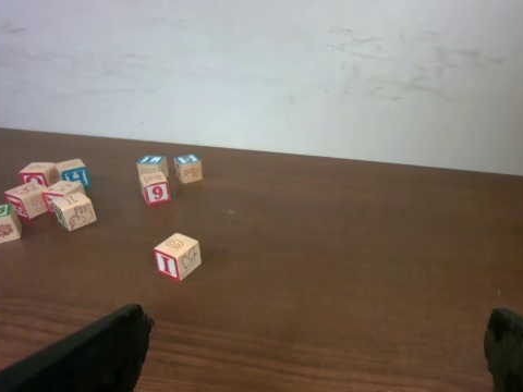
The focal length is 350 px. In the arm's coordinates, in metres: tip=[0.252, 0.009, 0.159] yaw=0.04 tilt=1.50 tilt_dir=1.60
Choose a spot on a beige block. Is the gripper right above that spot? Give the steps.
Beige block: at (177, 252)
Going straight down, the gripper lands: below the picture
Offset right in the picture: about -0.122 m
Offset up in the picture: about 0.197 m
Picture right, in the arm's axes = (cos(yaw), sin(yaw)) = (cos(0.04), sin(0.04)) = (0.999, 0.040)
Picture up, in the arm's axes = (-sin(yaw), cos(yaw)) = (-0.040, 0.999)
Move = offset right * picture right + offset up * picture up = -0.122 * (0.999, 0.040) + 0.197 * (-0.040, 0.999) = (-0.130, 0.192) m
New position = tip + move = (0.252, 0.009) + (-0.130, 0.192) = (0.122, 0.201) m
Length of the move = sqrt((-0.130)^2 + 0.192^2) = 0.232 m
Lined up (within 0.02 m)? 0.232 >= 0.02, so no
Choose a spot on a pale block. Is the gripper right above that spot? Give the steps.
Pale block: at (74, 210)
Going straight down, the gripper lands: below the picture
Offset right in the picture: about -0.262 m
Offset up in the picture: about 0.267 m
Picture right, in the arm's axes = (cos(yaw), sin(yaw)) = (cos(0.04), sin(0.04)) = (0.999, 0.040)
Picture up, in the arm's axes = (-sin(yaw), cos(yaw)) = (-0.040, 0.999)
Move = offset right * picture right + offset up * picture up = -0.262 * (0.999, 0.040) + 0.267 * (-0.040, 0.999) = (-0.272, 0.256) m
New position = tip + move = (0.252, 0.009) + (-0.272, 0.256) = (-0.020, 0.265) m
Length of the move = sqrt((-0.272)^2 + 0.256^2) = 0.374 m
Lined up (within 0.02 m)? 0.374 >= 0.02, so no
